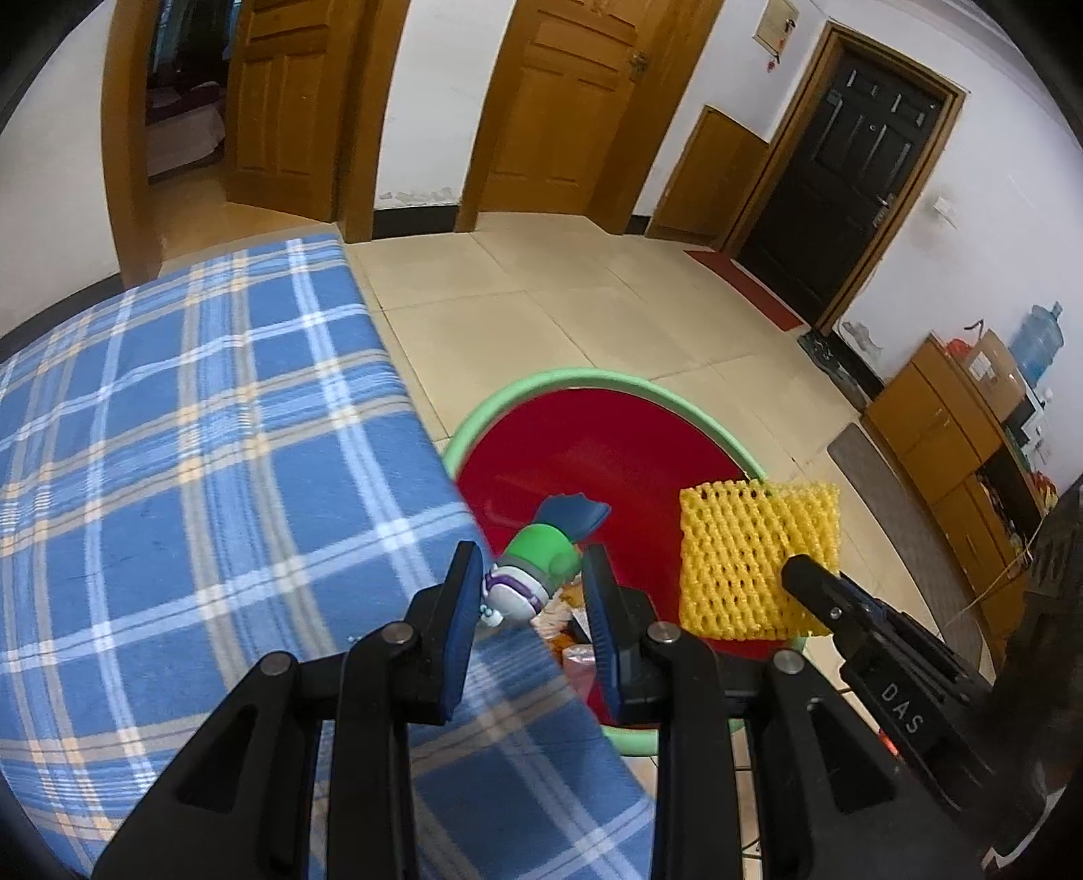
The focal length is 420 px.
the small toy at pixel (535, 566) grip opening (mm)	20
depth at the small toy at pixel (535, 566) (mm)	110
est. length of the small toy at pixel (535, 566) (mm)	47
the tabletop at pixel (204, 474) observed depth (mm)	146
